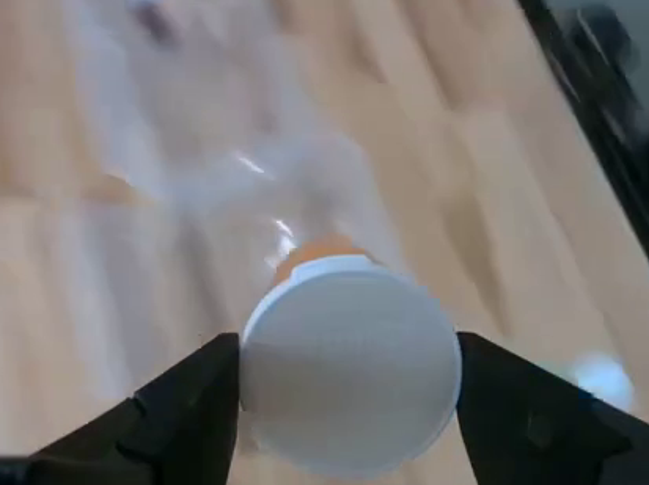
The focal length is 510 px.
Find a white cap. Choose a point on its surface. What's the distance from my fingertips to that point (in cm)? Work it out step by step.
Where the fingertips would meet: pixel (352, 359), depth ≈ 11.0 cm
White cap: pixel (348, 369), depth ≈ 9.7 cm
Forward = object depth - fingertip depth = 9.7 - 11.0 = -1.3 cm
Right of the fingertips ≈ -0.2 cm
Down from the fingertips ≈ 0.0 cm
Straight-line distance = √(forward² + right² + down²) = √((-1.3)² + (-0.2)² + 0.0²) = 1.3 cm
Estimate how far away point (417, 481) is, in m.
0.355
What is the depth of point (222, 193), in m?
0.410
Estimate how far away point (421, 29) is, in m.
0.437
